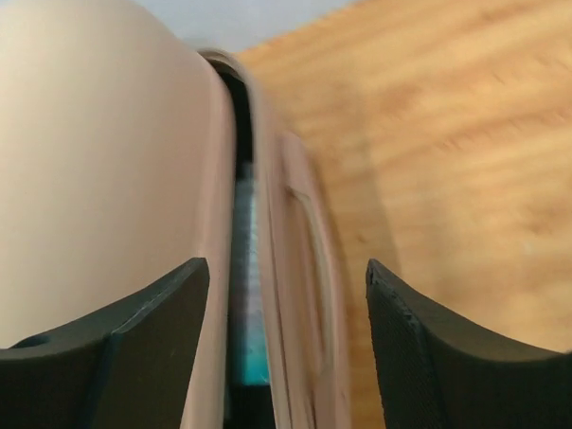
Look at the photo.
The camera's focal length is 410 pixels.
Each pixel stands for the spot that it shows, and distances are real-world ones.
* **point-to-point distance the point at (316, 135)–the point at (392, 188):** 9.5 centimeters.
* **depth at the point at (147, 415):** 8.9 centimeters.
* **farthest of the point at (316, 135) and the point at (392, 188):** The point at (316, 135).
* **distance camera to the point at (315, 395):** 21.8 centimeters.
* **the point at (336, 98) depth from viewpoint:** 39.2 centimeters.
